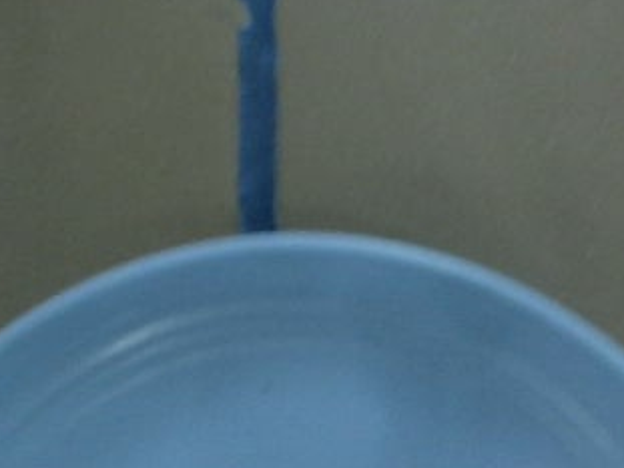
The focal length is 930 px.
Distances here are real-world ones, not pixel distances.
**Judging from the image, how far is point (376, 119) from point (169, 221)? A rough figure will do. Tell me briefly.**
That's roughly 5 centimeters.

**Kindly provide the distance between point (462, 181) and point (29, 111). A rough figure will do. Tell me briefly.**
They're about 10 centimeters apart.

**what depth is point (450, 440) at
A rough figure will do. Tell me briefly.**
The camera is 21 centimeters from point (450, 440).

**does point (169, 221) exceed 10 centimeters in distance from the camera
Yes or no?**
Yes

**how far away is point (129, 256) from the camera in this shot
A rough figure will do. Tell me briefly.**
About 21 centimeters.

